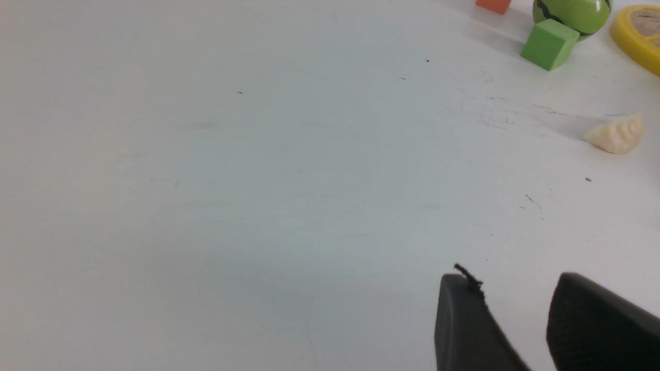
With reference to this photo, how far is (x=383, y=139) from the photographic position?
1.136 feet

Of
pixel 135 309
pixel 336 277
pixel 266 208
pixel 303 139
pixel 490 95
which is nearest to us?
pixel 135 309

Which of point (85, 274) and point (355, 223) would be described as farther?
point (355, 223)

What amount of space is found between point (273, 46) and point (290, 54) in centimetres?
1.9

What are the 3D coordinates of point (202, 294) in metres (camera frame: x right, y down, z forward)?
(-0.065, 0.051, 0.232)

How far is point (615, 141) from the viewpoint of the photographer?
377 millimetres

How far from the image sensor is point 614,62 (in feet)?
1.68

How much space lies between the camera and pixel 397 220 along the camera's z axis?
0.29 metres

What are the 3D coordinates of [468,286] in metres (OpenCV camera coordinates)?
(0.031, 0.022, 0.107)

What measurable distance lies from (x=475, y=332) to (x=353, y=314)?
151 mm

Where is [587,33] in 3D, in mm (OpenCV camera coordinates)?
(268, -166, 492)

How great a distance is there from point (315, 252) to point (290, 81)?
0.18 meters

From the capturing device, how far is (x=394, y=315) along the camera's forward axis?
0.788 feet

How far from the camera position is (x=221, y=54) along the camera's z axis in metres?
0.39

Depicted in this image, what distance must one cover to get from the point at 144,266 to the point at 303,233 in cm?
8.6

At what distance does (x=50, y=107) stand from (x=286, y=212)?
178 millimetres

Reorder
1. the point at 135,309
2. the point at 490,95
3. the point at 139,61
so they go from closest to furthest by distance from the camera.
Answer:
the point at 135,309 < the point at 139,61 < the point at 490,95

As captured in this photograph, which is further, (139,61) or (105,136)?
(139,61)

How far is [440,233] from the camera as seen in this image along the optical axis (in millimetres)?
287

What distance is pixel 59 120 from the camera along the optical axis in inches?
11.99

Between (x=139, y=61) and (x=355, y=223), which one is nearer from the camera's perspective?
(x=355, y=223)

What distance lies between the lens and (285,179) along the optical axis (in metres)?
0.30

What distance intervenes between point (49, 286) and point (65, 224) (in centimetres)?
3.9
